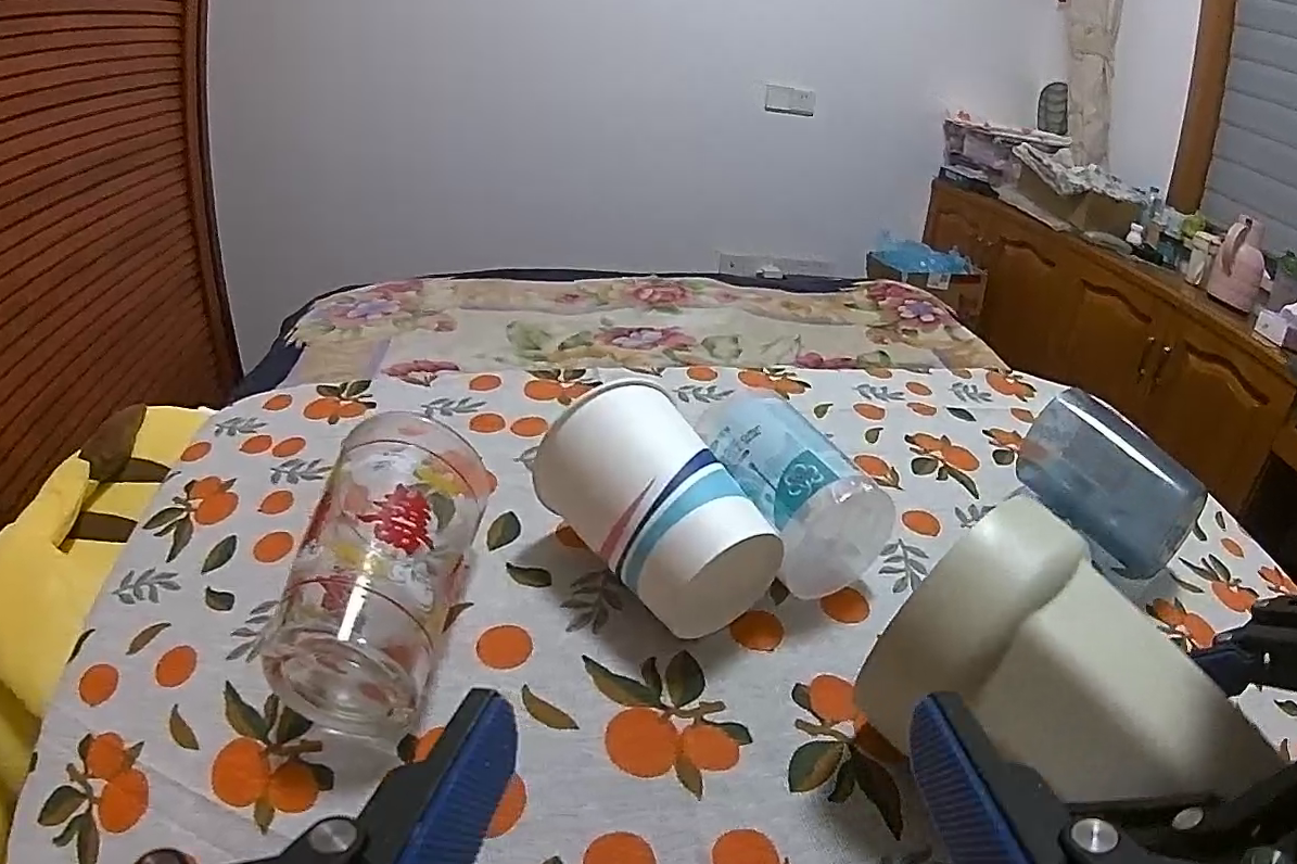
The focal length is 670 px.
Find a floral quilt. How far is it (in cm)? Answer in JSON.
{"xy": [410, 331], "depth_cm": 102.7}
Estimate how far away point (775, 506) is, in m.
0.250
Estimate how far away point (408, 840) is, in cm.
7.2
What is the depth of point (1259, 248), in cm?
112.3
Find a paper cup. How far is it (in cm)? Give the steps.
Pixel: (622, 468)
Edge pixels: (570, 407), (741, 613)
Span in pixels = √((741 - 570)² + (613 - 407)²) = 268 px
Actual span ≈ 10.1 cm
Distance = focal length · actual span / span in pixels = 670 · 10.1 / 268 = 25.2 cm
